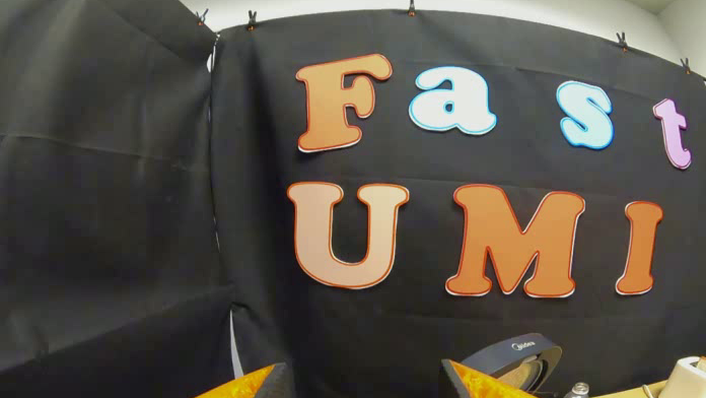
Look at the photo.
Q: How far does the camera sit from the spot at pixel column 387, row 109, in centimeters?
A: 83.4 centimeters, roughly.
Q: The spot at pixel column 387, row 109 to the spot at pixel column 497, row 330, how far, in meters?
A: 0.723 meters
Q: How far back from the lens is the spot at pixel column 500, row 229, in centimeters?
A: I'd estimate 73.5 centimeters.
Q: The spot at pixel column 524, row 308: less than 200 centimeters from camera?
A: yes
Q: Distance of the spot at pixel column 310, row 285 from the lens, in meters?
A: That's 0.864 meters.
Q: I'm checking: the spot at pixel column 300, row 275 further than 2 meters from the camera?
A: no
